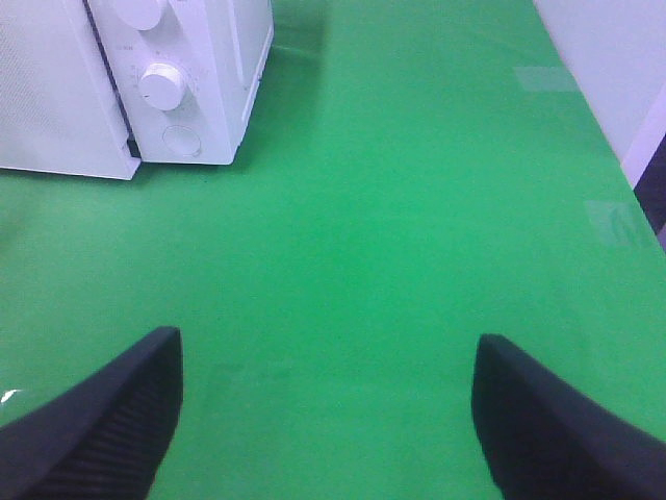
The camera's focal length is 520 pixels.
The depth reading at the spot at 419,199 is 51cm.
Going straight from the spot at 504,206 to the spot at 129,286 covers 35cm.
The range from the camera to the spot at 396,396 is 38cm.
